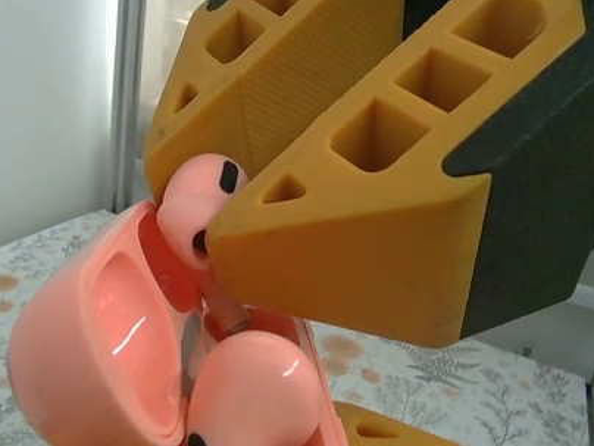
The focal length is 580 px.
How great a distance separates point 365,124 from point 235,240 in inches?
0.98

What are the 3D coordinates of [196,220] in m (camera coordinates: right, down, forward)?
(-0.015, 0.000, 0.086)

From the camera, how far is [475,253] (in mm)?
80

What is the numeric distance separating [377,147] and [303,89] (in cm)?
2.7

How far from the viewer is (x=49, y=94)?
77.8 centimetres

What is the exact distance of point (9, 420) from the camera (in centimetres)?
45.5

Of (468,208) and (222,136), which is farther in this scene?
(222,136)

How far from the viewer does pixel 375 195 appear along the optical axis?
0.246ft

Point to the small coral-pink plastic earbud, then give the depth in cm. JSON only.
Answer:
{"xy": [191, 202], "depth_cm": 8.8}

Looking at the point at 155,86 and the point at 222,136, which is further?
the point at 155,86

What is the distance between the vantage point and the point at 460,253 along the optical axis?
7.7cm

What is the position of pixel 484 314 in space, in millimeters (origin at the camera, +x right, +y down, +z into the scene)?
(29, 14, 93)

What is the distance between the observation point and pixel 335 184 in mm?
78

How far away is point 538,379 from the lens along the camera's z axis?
0.666 meters

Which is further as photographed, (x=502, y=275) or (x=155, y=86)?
(x=155, y=86)

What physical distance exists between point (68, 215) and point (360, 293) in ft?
2.890

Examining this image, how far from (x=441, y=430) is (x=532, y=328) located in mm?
323

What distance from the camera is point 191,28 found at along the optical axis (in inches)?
4.30
